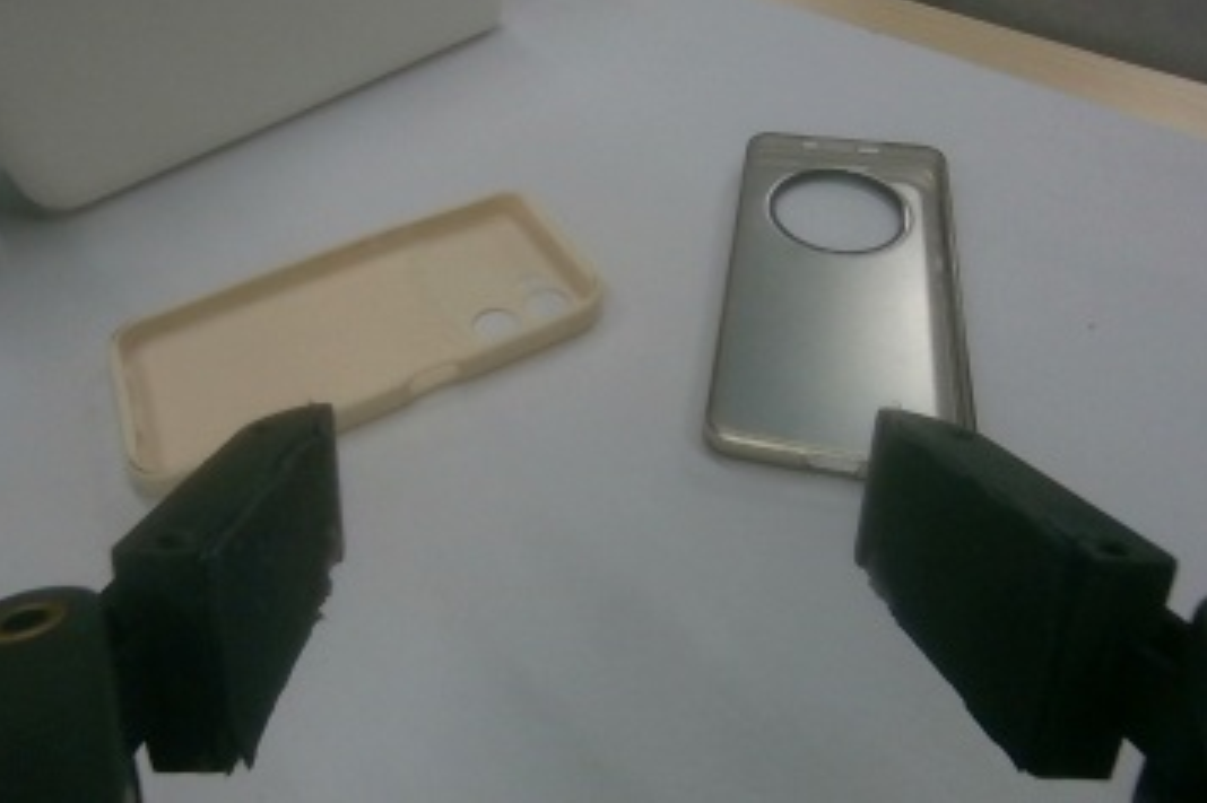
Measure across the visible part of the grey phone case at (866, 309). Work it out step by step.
Real size ≈ 7.9 cm
Endpoints: (722, 297), (962, 317)
Apparent size = √((962 - 722)² + (317 - 297)²) = 241 px
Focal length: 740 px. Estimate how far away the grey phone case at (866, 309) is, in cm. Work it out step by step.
Depth = focal length · real size / apparent size = 740 · 7.9 / 241 = 24.3 cm
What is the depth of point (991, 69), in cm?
34.0
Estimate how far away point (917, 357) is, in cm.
23.9
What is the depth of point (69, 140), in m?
0.302
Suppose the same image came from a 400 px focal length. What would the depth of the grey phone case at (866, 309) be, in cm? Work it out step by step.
Depth = focal length · real size / apparent size = 400 · 7.9 / 241 = 13.1 cm
